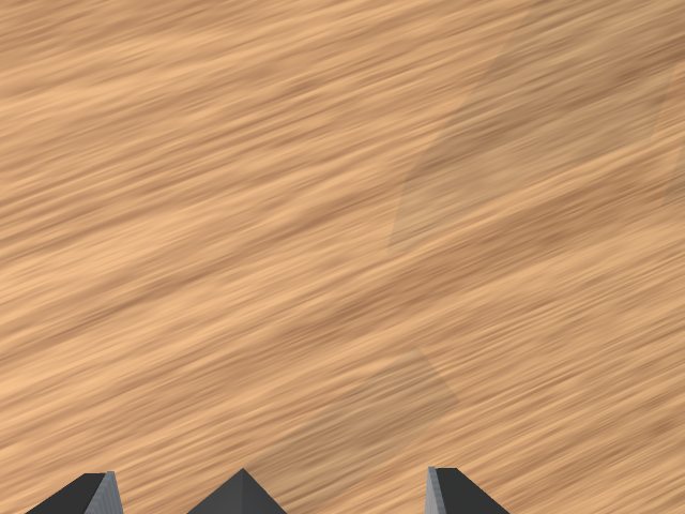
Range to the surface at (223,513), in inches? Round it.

6 in.

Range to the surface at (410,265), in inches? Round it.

6 in.

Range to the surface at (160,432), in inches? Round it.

6 in.

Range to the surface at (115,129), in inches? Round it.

6 in.

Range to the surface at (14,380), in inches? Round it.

6 in.

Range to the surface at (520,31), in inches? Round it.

6 in.

